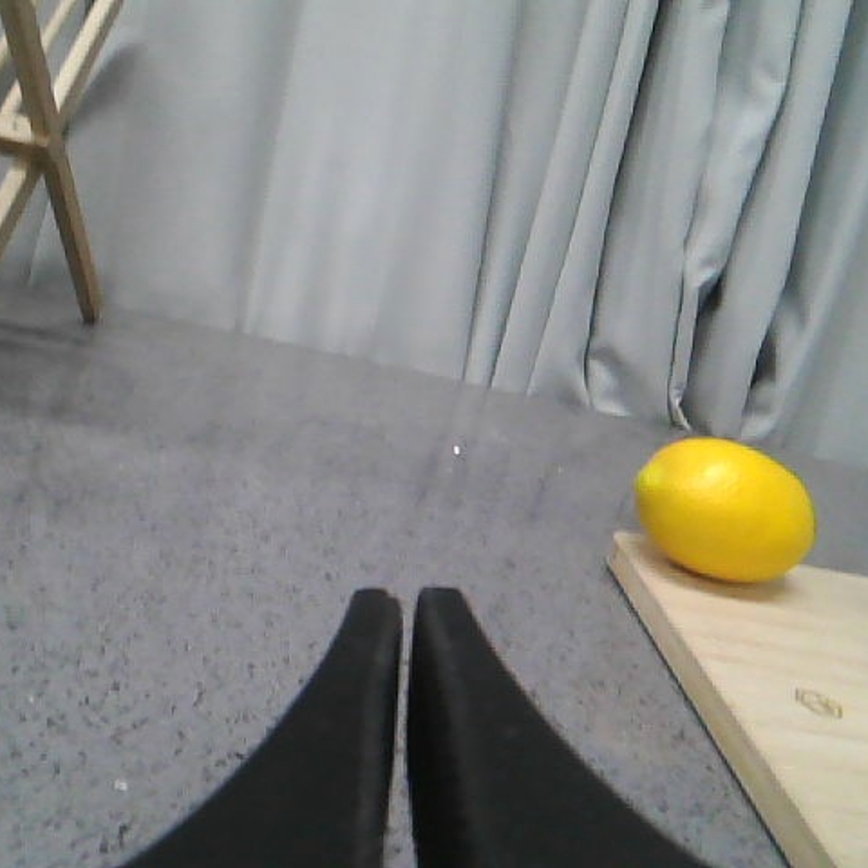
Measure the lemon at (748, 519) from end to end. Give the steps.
Real size ≈ 8.3 cm
Endpoints: (636, 477), (812, 543)
Size in pixels = √((812 − 636)² + (543 − 477)²) = 188 px
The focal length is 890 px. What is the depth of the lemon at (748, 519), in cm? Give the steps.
Distance from the camera = focal length × real size / size in pixels = 890 × 8.3 / 188 = 39.3 cm
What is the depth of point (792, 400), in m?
0.79
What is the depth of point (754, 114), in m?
0.71
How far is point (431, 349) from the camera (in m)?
0.78
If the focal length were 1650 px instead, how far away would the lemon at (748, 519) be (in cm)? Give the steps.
Distance from the camera = focal length × real size / size in pixels = 1650 × 8.3 / 188 = 72.8 cm
